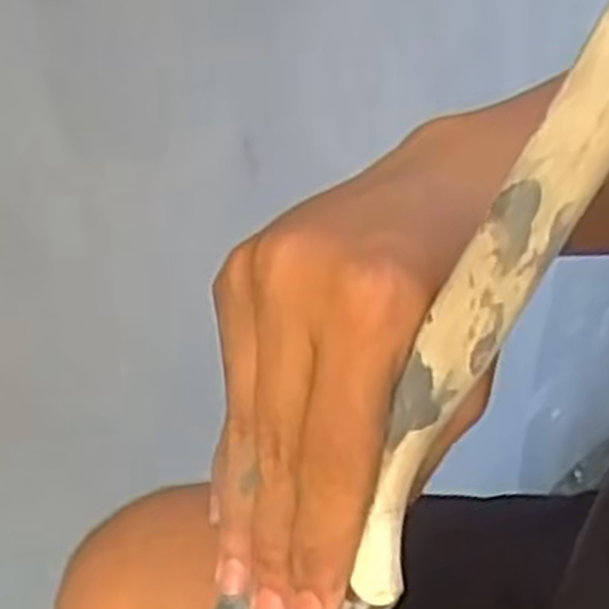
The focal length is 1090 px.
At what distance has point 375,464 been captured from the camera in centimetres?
27.9

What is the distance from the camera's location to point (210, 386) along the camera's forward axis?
1011 millimetres

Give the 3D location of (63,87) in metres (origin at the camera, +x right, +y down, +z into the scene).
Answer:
(-0.154, -0.139, 0.730)

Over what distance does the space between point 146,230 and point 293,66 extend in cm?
17.0

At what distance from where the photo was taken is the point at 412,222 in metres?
0.30

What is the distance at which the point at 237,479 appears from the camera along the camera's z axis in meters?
0.31

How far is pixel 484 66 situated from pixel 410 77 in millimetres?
112

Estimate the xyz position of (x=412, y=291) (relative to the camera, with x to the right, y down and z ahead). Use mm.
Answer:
(27, -3, 277)

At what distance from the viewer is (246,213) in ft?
2.98

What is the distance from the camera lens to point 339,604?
28.5 cm

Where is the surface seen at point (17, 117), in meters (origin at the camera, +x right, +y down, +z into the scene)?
(-0.179, -0.117, 0.714)

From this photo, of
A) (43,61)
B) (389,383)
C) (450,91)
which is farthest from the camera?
(450,91)

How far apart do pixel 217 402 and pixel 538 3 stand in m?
0.49

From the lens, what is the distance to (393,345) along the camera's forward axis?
0.28m

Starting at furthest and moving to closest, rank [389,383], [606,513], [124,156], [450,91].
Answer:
1. [450,91]
2. [124,156]
3. [606,513]
4. [389,383]

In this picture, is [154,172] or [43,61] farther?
[154,172]

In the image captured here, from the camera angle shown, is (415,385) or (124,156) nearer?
(415,385)

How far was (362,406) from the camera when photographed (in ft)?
0.91

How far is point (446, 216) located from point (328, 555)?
0.320 feet

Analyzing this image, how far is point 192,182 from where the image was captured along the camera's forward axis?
86.0 cm

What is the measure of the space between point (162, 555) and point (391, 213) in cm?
30.6

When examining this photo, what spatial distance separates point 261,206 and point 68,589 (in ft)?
1.42

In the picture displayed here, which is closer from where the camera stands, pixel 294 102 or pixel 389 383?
pixel 389 383
